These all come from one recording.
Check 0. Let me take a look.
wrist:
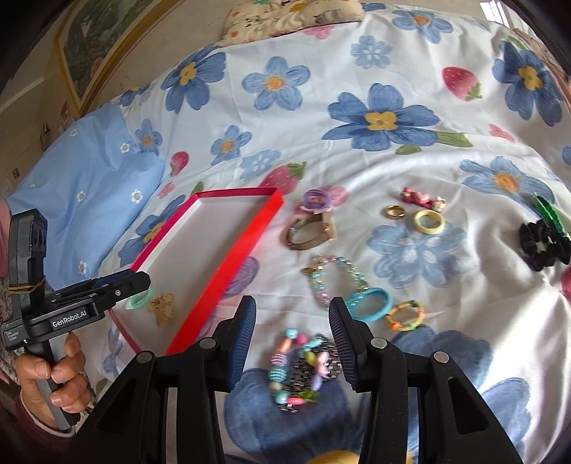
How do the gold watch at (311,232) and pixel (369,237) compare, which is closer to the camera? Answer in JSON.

{"answer": "pixel (369,237)"}

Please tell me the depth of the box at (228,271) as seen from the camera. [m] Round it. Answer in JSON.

{"answer_m": 0.25}

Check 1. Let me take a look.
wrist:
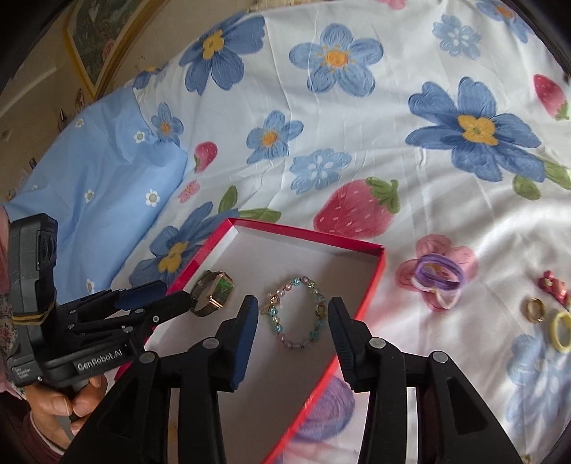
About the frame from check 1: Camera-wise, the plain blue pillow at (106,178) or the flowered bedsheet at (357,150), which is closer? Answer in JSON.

{"answer": "flowered bedsheet"}

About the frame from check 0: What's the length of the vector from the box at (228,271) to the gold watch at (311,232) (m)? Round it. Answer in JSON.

{"answer_m": 0.11}

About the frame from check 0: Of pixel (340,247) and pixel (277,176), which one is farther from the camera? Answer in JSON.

{"answer": "pixel (277,176)"}

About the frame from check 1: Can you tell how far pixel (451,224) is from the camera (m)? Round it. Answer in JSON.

{"answer_m": 0.19}

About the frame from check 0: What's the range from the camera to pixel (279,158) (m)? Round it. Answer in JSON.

{"answer_m": 0.48}

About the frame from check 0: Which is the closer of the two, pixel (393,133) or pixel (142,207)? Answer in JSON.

{"answer": "pixel (393,133)"}

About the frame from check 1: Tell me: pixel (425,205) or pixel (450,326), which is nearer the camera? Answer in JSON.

{"answer": "pixel (450,326)"}

